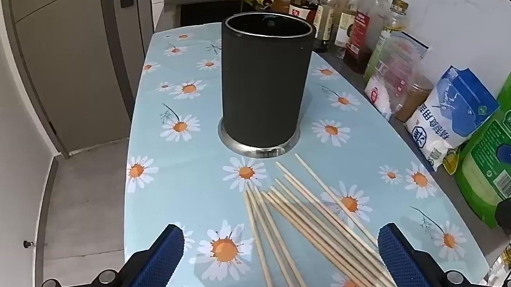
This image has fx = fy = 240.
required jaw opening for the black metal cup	9.6 centimeters
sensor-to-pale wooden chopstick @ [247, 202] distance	26.9 centimeters
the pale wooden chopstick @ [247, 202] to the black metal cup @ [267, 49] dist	16.4 centimeters
